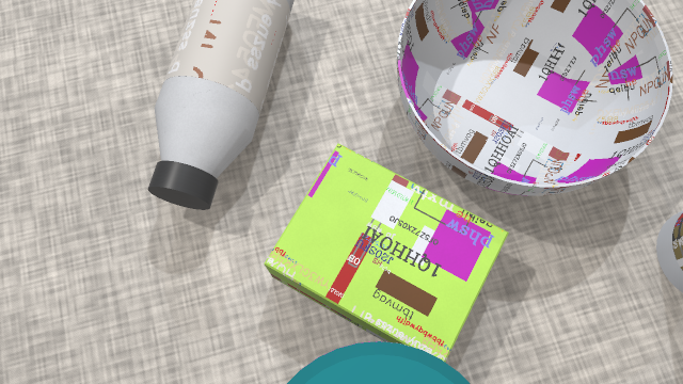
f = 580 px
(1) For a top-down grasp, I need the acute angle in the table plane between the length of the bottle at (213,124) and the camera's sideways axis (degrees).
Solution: about 77°
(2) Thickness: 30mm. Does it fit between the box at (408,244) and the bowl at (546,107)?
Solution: no
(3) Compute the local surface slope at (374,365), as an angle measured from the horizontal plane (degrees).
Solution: about 0°
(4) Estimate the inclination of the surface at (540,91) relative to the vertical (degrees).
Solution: about 90°
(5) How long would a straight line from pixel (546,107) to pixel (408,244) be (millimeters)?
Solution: about 122mm
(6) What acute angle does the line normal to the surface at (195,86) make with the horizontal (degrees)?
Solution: about 88°
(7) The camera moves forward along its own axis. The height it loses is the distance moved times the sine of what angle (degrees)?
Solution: about 72°
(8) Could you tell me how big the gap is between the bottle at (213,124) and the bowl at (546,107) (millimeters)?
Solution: about 63mm
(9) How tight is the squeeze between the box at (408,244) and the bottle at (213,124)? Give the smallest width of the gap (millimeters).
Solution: about 39mm
